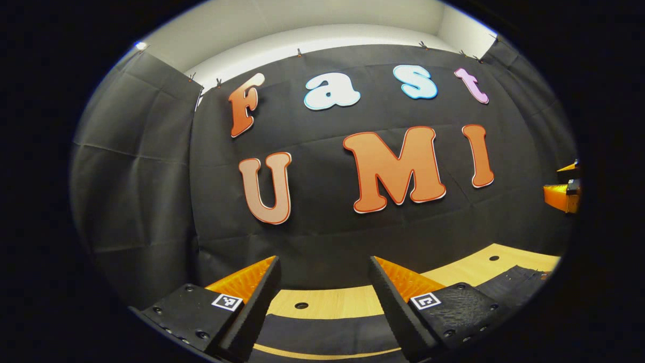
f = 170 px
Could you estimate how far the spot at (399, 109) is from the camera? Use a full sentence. The z-distance from the camera to the spot at (399, 109) is 58cm.
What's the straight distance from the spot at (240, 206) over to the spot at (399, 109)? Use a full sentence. The direct distance between the spot at (240, 206) and the spot at (399, 109) works out to 83cm.
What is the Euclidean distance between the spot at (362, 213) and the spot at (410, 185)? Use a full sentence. The real-world distance between the spot at (362, 213) and the spot at (410, 185) is approximately 21cm.
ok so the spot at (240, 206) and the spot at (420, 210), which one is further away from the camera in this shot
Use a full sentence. Given the spot at (240, 206) and the spot at (420, 210), the farther one from the lens is the spot at (240, 206).
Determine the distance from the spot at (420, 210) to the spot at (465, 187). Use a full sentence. The spot at (420, 210) and the spot at (465, 187) are 22cm apart.
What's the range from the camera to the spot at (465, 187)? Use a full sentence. The estimated depth of the spot at (465, 187) from the camera is 49cm.
